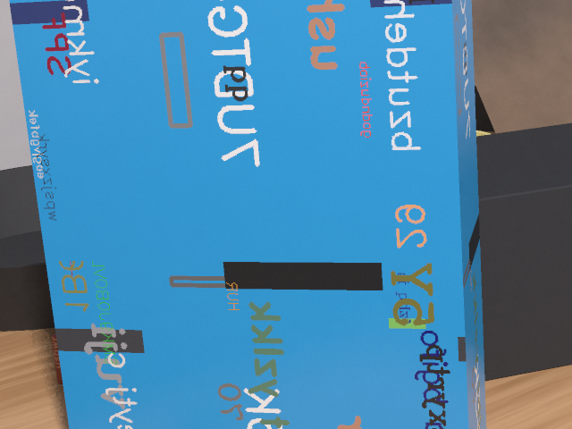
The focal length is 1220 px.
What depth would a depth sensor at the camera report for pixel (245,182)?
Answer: about 43.3 centimetres
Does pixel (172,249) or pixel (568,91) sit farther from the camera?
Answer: pixel (568,91)
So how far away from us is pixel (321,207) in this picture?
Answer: about 42.9 centimetres
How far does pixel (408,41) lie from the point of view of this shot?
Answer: about 40.4 centimetres
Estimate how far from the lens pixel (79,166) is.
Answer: about 44.7 centimetres
